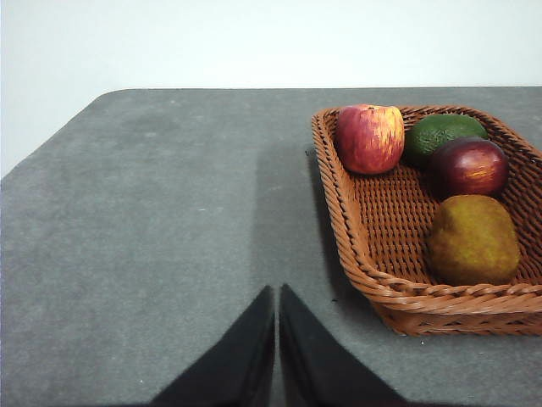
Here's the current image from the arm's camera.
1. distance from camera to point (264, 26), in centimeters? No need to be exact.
I'd say 64 centimeters.
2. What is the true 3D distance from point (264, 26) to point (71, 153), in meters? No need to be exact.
roughly 0.37 meters
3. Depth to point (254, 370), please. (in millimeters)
Depth: 82 millimeters.
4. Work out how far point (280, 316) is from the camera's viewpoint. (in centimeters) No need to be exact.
I'd say 11 centimeters.
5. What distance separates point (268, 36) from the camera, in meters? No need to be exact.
The depth is 0.65 meters.
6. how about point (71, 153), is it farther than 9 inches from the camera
yes
